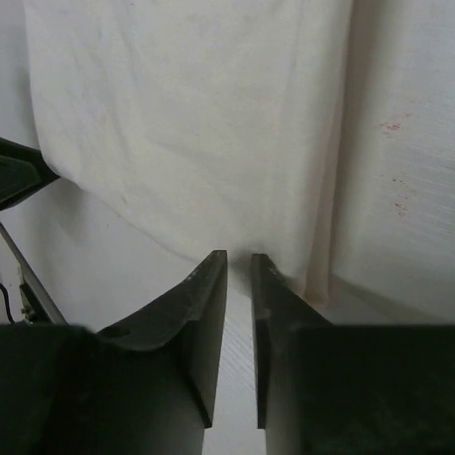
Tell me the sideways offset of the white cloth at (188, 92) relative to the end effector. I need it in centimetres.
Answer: 2.2 left
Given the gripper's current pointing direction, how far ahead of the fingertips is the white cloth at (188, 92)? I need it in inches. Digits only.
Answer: 2.5
